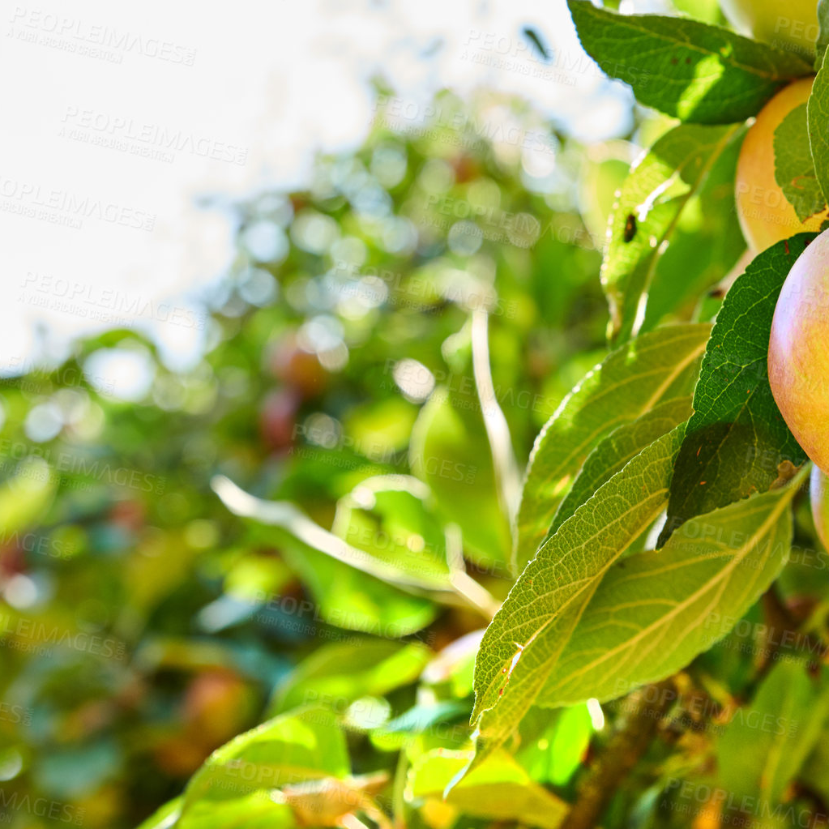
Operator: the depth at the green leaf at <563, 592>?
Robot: 0.323 metres.
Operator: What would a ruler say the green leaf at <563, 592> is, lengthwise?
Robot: It's 0.091 metres long.
